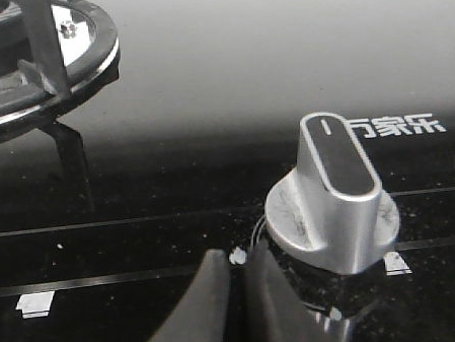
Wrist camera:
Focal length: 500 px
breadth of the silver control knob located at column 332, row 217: 3.8 centimetres
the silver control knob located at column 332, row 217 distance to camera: 13.6 centimetres
